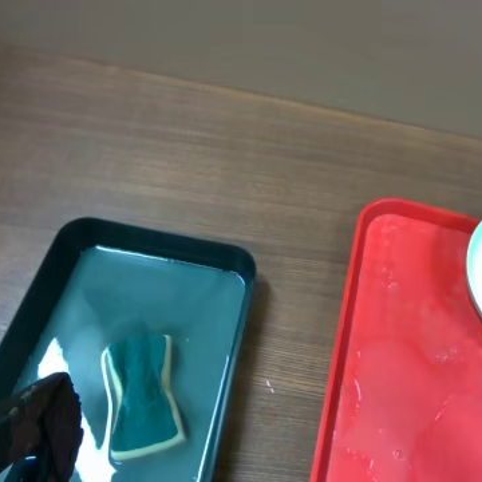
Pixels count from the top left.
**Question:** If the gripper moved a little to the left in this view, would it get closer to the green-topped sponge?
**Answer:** yes

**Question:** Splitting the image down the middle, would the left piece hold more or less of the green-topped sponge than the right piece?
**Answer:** more

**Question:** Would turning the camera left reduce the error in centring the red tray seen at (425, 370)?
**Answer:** no

